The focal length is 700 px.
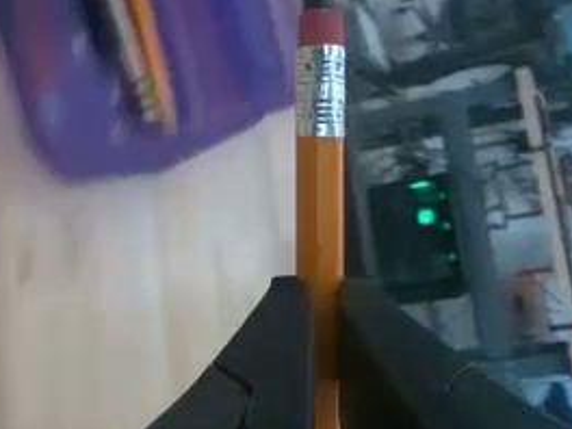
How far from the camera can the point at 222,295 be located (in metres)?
0.354

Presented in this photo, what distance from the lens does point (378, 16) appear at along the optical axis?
3.383 metres

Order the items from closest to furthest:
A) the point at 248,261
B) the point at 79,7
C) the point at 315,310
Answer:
the point at 315,310 < the point at 79,7 < the point at 248,261

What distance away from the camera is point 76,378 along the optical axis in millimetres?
250

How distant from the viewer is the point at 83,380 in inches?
9.95

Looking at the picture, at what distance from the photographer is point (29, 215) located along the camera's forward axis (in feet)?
0.791

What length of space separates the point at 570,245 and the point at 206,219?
2773mm

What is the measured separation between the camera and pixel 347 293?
3.87 inches

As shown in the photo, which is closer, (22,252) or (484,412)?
(484,412)

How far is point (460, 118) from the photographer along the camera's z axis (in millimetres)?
3033

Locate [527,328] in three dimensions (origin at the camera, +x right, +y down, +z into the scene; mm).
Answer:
(1013, 477, 3040)

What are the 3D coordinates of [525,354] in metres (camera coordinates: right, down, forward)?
(1.000, 0.584, 3.032)

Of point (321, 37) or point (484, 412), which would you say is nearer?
point (484, 412)

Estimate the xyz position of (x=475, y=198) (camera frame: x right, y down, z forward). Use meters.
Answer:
(0.752, -0.068, 2.851)

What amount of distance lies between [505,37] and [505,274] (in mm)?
1037

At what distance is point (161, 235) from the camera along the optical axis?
314mm

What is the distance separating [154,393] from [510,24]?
315.2cm

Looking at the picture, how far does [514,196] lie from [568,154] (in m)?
0.417

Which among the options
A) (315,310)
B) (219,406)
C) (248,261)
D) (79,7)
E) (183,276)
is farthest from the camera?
(248,261)

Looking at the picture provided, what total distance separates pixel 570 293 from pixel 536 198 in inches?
17.63

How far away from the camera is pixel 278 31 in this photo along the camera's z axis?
1.544ft

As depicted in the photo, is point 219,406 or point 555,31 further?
point 555,31

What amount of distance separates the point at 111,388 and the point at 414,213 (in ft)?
8.651
